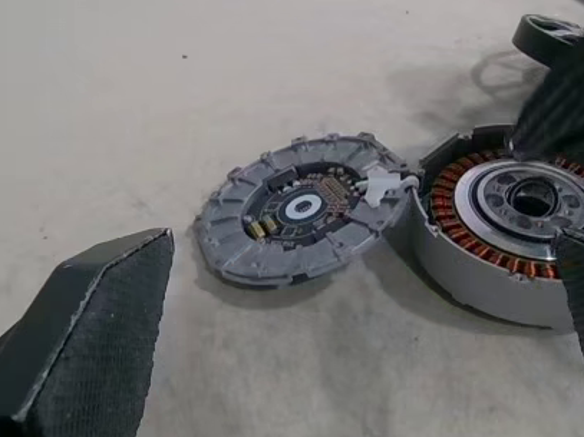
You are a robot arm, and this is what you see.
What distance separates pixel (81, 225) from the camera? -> 0.258 m
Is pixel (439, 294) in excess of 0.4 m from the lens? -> No
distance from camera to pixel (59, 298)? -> 0.072 m
